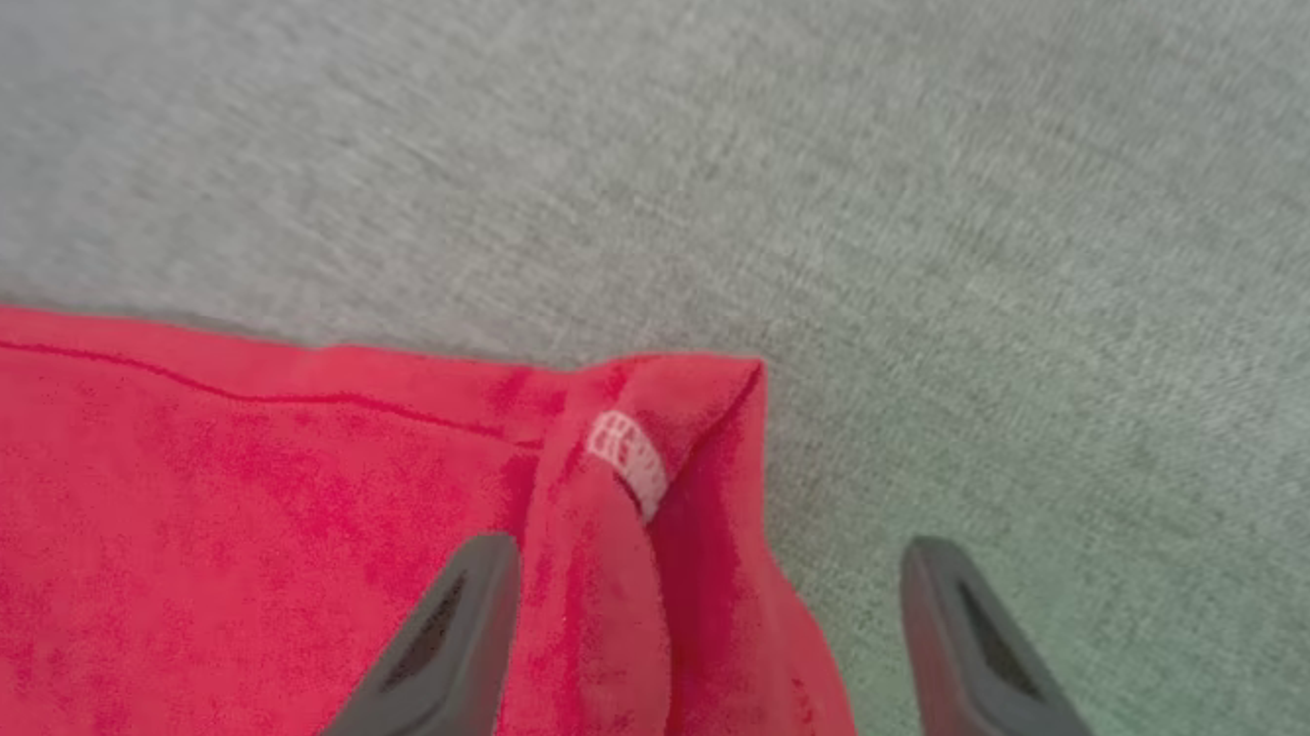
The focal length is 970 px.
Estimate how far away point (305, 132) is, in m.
0.17
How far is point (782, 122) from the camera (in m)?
0.16
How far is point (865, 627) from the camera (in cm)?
14.4
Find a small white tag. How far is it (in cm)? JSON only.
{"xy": [629, 458], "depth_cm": 13.4}
